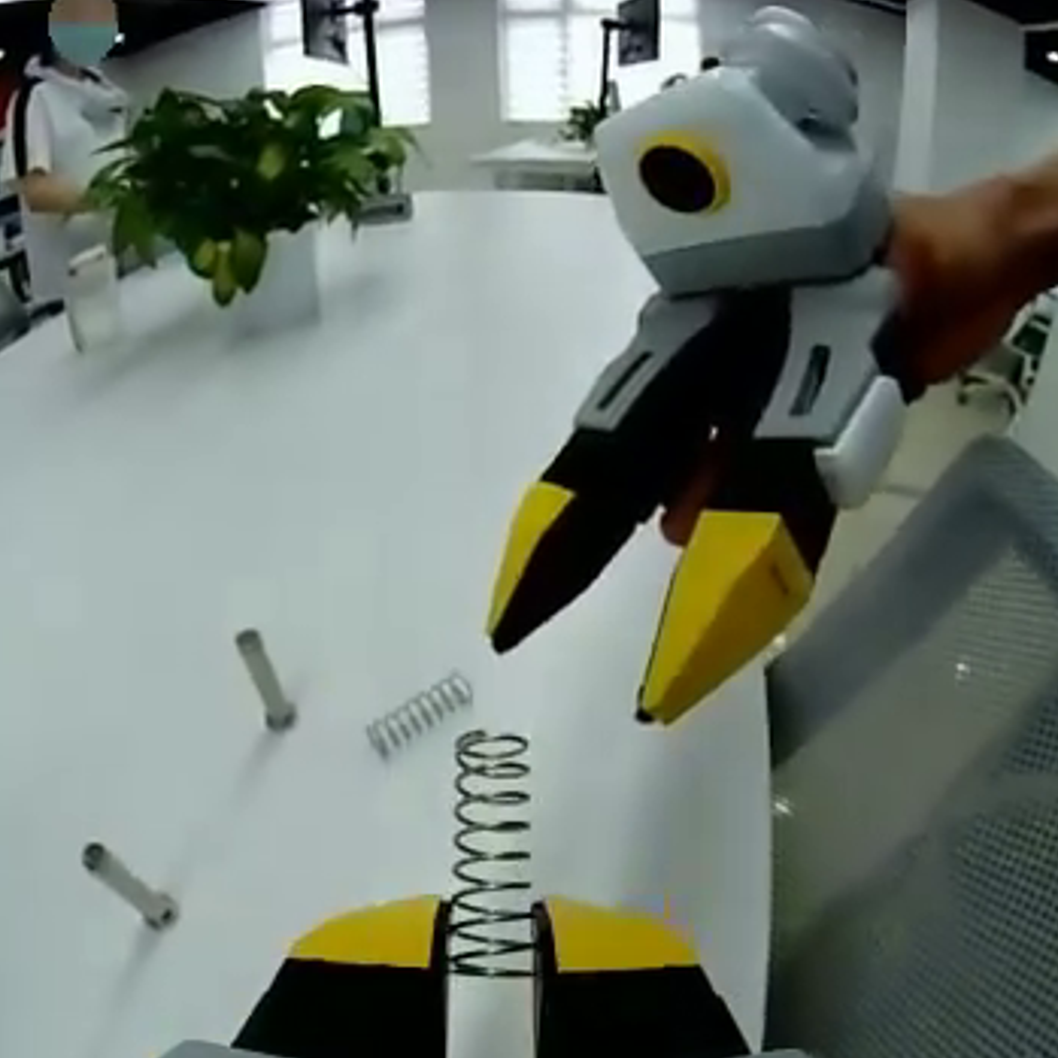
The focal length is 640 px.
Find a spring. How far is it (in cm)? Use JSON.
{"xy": [435, 701], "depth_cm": 29.1}
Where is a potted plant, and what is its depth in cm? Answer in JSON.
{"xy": [231, 183], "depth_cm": 51.9}
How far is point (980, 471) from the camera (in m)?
0.202
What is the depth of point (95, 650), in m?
0.323
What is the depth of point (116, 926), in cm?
21.1
